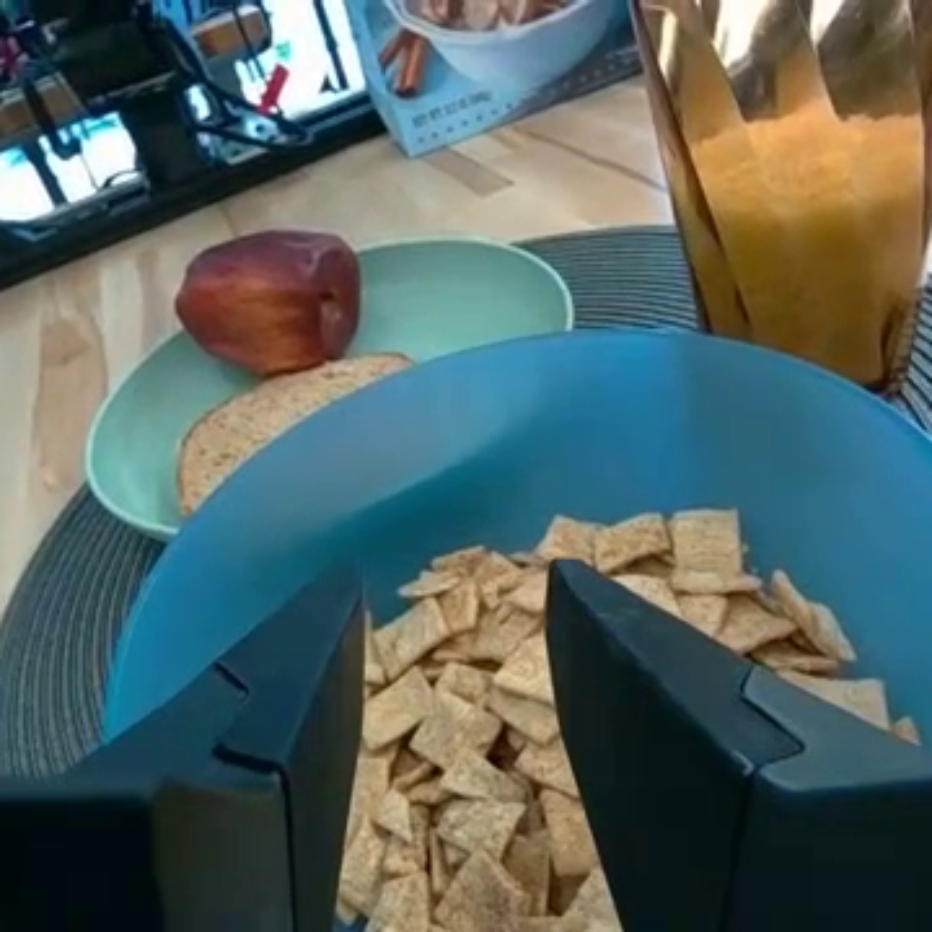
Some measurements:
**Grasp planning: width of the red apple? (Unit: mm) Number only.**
78

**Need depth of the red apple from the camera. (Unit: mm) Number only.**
344

